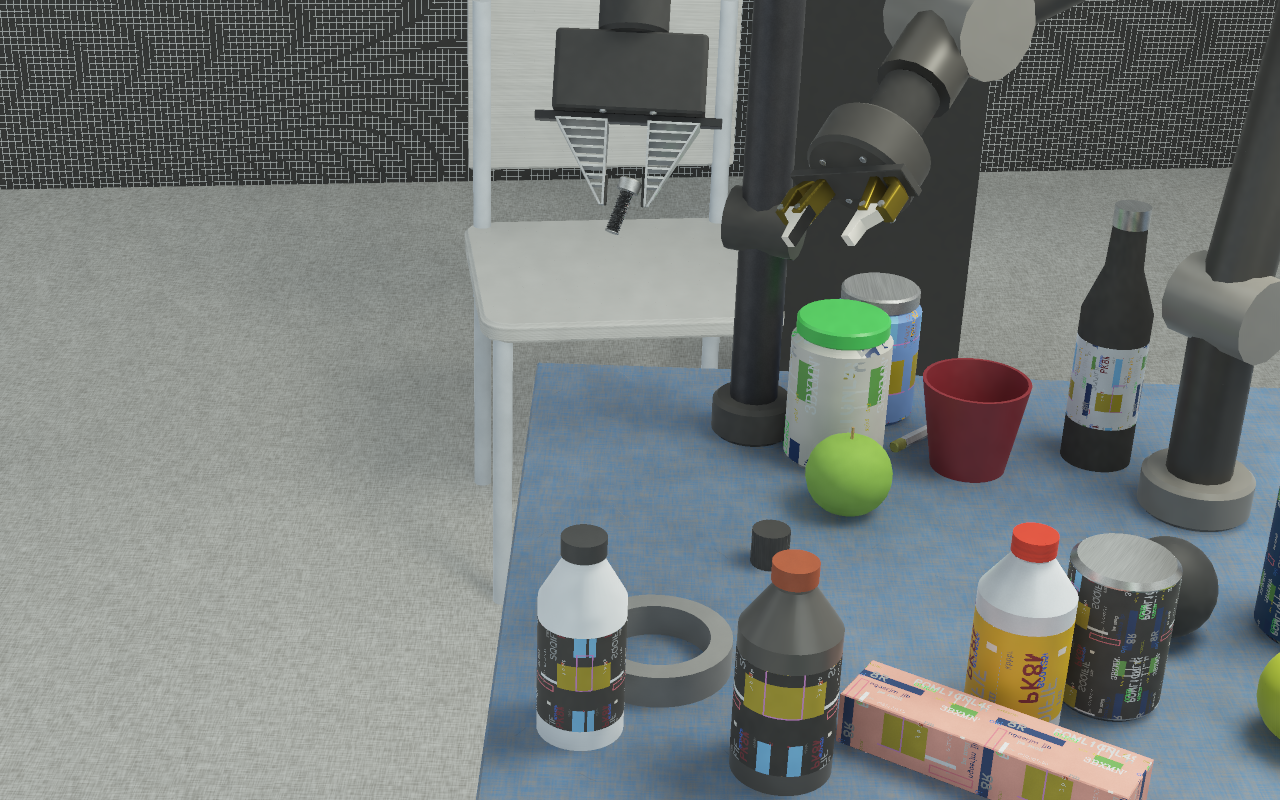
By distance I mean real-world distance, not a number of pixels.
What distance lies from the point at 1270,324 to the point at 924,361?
166.1 centimetres

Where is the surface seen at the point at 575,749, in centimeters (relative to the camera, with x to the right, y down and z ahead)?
(-4.2, 22.9, 123.0)

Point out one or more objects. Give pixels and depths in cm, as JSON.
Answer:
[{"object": "cup", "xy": [972, 426], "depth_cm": 155.6}, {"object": "bottle", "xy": [581, 645], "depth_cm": 119.5}]

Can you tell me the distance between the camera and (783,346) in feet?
10.208

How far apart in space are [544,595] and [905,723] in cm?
24.7

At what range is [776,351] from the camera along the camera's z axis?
5.304ft

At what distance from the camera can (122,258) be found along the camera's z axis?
4037 millimetres

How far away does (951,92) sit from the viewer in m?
1.237

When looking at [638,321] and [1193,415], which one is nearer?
[1193,415]

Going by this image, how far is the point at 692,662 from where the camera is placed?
1.285m

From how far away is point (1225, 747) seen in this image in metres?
1.258

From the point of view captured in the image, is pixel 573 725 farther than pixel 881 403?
No

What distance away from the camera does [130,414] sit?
336.4cm

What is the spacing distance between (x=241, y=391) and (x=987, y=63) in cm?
241.9

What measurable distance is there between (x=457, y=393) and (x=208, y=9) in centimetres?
135.7

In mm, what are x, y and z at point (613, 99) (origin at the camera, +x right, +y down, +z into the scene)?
(-18, -201, 1257)

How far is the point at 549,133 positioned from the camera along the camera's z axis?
9.619 feet

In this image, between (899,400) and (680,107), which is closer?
(680,107)
